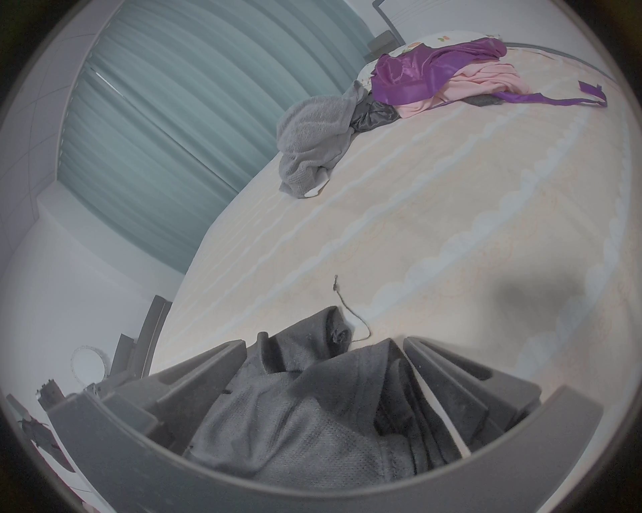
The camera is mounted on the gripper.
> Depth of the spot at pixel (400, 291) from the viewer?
0.106 metres
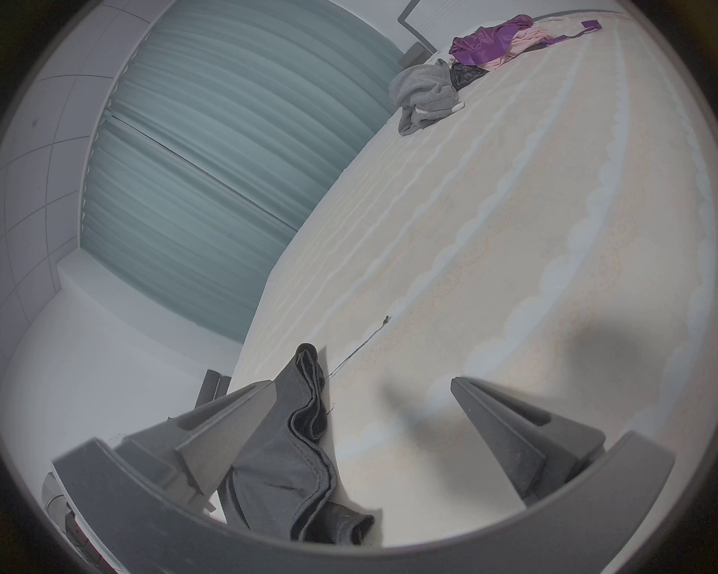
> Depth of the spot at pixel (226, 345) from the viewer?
1.972 metres
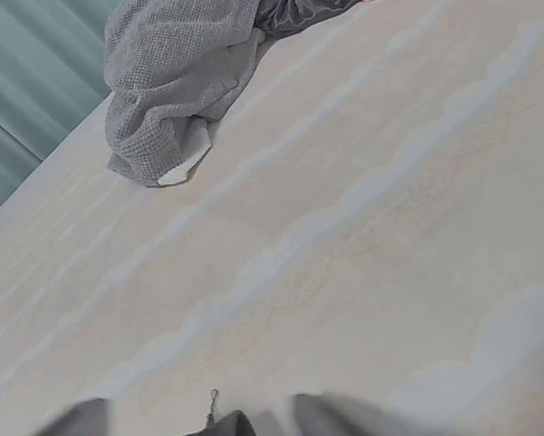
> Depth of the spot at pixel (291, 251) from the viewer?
0.143 metres
